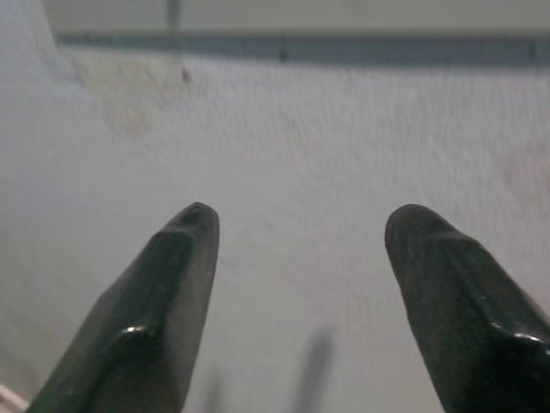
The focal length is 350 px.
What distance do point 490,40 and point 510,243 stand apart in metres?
0.084

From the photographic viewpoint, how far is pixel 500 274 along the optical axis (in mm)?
64

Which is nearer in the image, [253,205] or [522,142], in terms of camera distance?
[522,142]

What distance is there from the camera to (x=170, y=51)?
0.602 feet

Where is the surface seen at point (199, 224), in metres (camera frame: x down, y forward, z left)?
(0.006, 0.086, 0.019)

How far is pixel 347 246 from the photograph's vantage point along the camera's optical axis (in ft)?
0.616

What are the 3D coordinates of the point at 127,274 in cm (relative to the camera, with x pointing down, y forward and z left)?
(1.4, 6.5, 2.8)

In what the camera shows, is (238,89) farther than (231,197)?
No

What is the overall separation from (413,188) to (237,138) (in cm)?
9.4

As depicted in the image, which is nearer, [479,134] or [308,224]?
[479,134]

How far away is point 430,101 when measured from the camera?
0.137 meters

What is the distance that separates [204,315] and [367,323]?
0.490ft

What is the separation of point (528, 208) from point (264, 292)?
0.158 metres

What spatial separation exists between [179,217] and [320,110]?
0.096 metres

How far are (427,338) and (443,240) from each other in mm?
23

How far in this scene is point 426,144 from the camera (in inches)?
5.74

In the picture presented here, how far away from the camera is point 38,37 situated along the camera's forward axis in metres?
0.227

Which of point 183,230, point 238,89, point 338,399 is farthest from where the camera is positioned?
point 338,399

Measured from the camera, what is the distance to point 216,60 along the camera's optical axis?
17.3cm

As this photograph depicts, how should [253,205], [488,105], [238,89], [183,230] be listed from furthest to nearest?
1. [253,205]
2. [238,89]
3. [488,105]
4. [183,230]

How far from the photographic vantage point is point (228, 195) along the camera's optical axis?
213 mm

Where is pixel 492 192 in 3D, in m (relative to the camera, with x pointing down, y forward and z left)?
(-0.004, 0.144, -0.090)

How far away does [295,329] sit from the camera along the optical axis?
0.789 feet
